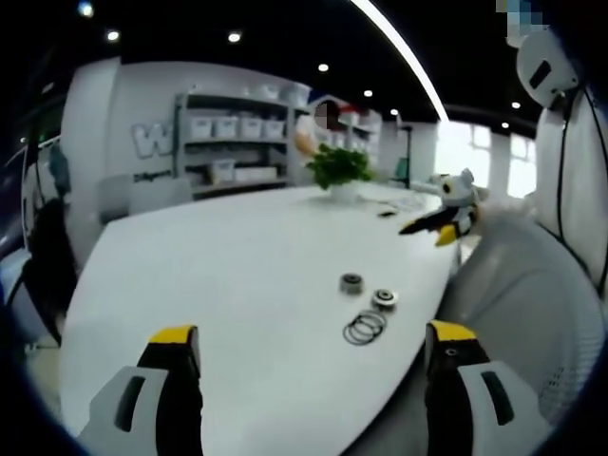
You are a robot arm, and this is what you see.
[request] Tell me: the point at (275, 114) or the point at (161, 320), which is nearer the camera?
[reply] point at (161, 320)
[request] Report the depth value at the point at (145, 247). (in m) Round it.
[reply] 0.45
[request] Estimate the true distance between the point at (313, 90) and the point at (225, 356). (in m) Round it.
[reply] 4.09
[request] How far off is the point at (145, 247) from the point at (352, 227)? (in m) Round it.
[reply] 0.66
